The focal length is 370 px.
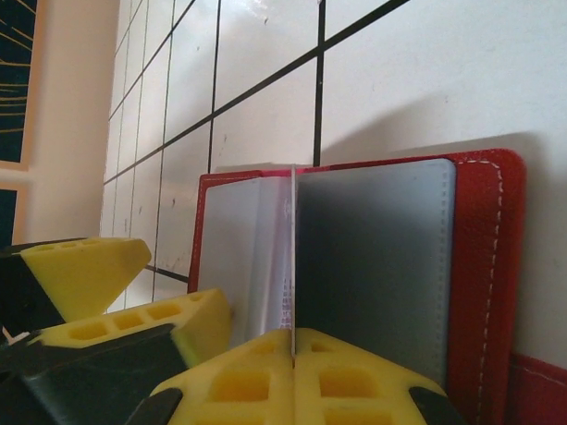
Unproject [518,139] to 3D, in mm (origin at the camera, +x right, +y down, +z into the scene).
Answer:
(50, -16, 77)

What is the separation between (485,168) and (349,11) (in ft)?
0.26

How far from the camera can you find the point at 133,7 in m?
0.47

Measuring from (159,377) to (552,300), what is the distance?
10.2cm

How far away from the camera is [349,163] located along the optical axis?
0.12 meters

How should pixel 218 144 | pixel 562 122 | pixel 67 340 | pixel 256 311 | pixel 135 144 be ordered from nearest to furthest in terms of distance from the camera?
pixel 562 122
pixel 67 340
pixel 256 311
pixel 218 144
pixel 135 144

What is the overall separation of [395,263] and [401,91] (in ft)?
0.16

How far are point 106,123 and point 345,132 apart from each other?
593mm

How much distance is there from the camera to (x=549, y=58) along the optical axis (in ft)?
0.24

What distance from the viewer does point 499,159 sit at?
0.248 feet

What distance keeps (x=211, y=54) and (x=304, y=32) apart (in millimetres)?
102

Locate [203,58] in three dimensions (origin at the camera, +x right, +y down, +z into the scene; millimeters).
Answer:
(-52, -100, 239)

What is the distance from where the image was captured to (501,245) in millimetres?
74

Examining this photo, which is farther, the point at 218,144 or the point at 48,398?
the point at 218,144

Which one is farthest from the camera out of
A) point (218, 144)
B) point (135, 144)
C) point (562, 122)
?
point (135, 144)

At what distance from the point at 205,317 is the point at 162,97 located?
0.803ft

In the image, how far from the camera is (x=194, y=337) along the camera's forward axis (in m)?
0.12

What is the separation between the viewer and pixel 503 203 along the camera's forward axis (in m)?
0.07

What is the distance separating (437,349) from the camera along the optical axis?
0.08m

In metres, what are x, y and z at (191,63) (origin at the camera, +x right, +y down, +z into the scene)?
(-0.066, -0.106, 0.259)

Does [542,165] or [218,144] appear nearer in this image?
[542,165]

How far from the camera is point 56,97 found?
1.901ft

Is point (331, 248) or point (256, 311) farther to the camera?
point (256, 311)
